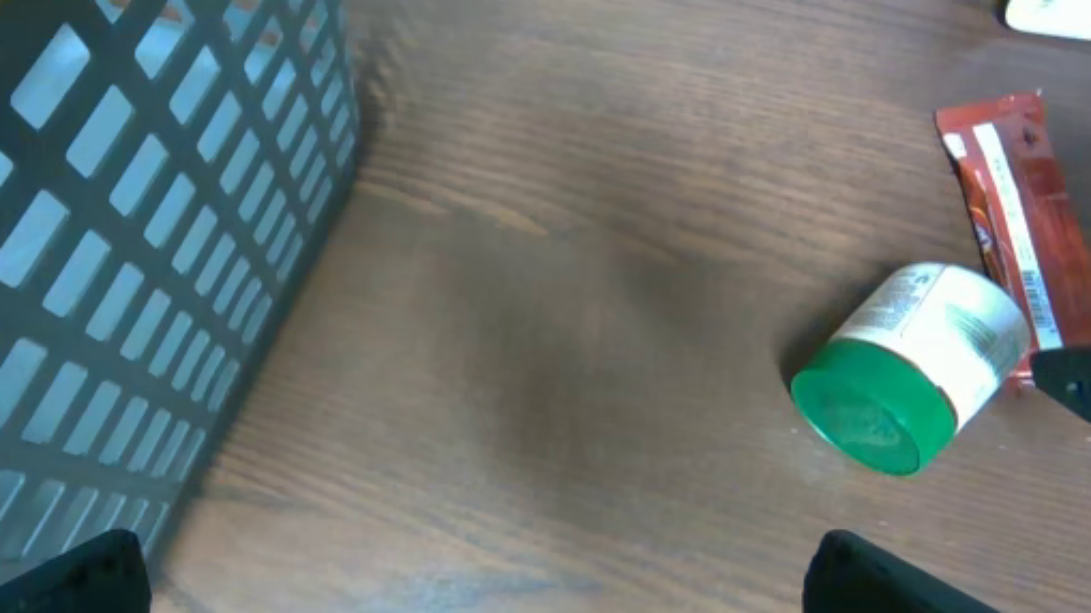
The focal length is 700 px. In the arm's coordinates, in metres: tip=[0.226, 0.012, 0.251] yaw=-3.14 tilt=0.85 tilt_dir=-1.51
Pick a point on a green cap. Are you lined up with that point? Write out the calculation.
Green cap: at (867, 397)
Going straight down, the gripper lands at: (498, 597)
Gap right in the picture: about 0.161 m
Gap up in the picture: about 0.082 m
Picture right, in the arm's axes = (cos(yaw), sin(yaw)) = (cos(-3.14), sin(-3.14)) = (-1.000, -0.002)
Picture up, in the arm's axes = (-sin(yaw), cos(yaw)) = (0.002, -1.000)
Move = gap right * picture right + gap up * picture up = 0.161 * (-1.000, -0.002) + 0.082 * (0.002, -1.000) = (-0.161, -0.082) m
New position = tip + move = (0.226, 0.012) + (-0.161, -0.082) = (0.065, -0.070) m
Distance to move = sqrt((-0.161)^2 + (-0.082)^2) = 0.181 m
Lined up (within 0.02 m)? 0.181 >= 0.02, so no
